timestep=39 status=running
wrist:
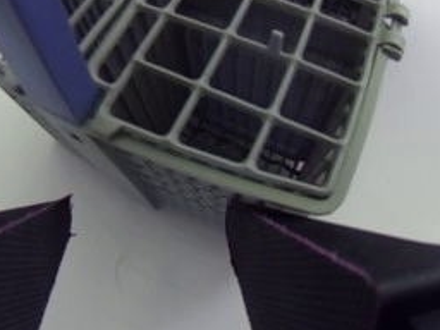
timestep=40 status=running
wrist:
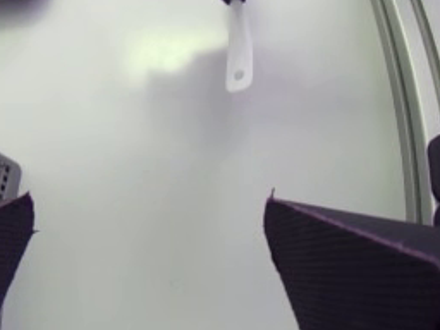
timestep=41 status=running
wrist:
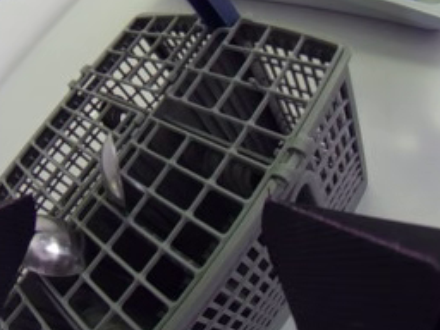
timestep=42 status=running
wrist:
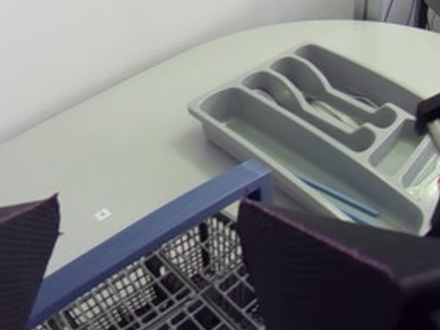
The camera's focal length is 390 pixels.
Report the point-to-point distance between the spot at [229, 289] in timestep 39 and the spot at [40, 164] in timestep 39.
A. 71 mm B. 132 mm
B
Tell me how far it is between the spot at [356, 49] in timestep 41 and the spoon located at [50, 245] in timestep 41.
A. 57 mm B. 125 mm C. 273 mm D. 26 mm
C
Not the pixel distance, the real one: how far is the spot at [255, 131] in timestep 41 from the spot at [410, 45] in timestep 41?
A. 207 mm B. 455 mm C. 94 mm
A
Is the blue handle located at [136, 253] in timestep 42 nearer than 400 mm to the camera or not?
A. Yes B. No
A
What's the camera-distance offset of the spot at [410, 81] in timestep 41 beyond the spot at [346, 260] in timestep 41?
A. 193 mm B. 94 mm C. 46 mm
A
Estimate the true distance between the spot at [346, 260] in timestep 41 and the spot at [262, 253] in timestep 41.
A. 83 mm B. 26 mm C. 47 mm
A
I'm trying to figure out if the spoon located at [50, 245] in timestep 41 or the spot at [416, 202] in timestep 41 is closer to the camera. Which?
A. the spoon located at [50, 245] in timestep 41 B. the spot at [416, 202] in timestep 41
A
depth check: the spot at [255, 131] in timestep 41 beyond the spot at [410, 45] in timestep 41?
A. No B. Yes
A
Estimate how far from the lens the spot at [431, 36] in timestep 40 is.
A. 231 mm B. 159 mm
A
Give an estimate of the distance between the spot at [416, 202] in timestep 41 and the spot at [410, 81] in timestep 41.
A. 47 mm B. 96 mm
B
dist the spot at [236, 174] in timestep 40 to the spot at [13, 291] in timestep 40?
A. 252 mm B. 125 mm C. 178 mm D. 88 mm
C
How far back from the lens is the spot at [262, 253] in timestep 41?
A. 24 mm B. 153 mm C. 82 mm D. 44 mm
B
